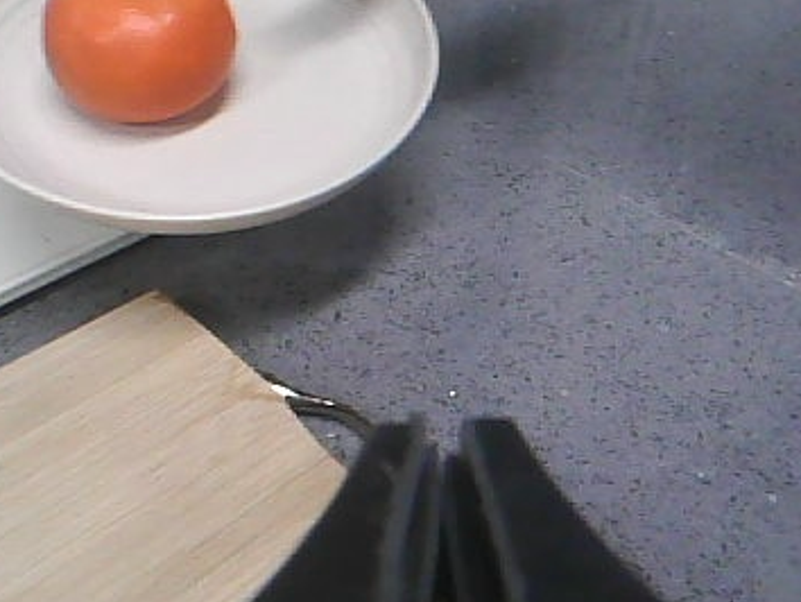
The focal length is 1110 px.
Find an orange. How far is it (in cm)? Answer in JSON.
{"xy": [139, 30], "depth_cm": 41.0}
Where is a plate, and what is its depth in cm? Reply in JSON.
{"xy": [331, 82], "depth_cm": 47.2}
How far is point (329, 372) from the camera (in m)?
0.433
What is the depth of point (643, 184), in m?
0.538
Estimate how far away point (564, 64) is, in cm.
62.8
